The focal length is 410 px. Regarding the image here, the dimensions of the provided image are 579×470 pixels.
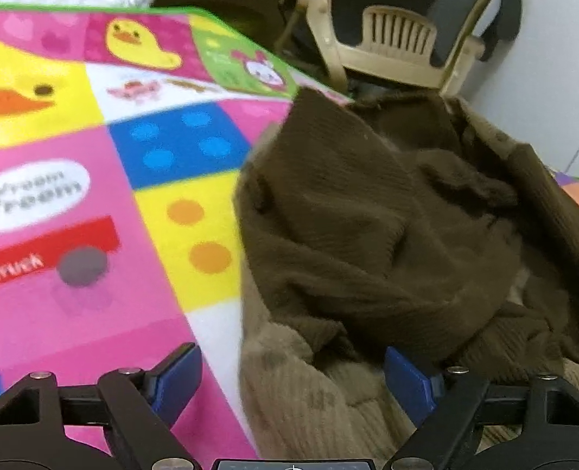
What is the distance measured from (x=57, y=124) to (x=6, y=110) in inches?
2.72

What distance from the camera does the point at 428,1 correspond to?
0.814 m

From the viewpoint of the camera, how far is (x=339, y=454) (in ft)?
0.344

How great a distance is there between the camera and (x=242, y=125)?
30.8cm

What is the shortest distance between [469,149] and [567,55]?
2.455 ft

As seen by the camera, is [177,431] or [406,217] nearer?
[177,431]

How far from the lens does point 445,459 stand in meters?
0.060

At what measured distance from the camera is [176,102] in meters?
0.324

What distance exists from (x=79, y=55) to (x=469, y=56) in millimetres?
885

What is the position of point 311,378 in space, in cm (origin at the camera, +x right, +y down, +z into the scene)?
(0.7, 4.6, 12.6)

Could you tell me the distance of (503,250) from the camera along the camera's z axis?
0.221 metres

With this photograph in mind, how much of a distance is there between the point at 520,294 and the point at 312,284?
0.133 metres

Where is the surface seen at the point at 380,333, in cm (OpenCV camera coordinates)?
(3.7, 4.0, 15.9)

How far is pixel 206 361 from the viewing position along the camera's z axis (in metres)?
0.168

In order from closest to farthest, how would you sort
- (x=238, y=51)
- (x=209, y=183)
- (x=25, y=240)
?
(x=25, y=240) < (x=209, y=183) < (x=238, y=51)

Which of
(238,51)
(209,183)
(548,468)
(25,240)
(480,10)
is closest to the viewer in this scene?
(548,468)

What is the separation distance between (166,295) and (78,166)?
0.127m

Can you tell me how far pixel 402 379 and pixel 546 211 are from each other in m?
0.177

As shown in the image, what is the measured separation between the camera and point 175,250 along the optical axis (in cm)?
21.0

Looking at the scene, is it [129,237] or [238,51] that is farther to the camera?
[238,51]

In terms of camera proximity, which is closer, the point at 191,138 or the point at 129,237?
the point at 129,237

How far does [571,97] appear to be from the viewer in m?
0.707

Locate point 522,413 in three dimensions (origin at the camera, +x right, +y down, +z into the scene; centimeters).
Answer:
(5.6, 4.2, 8.0)
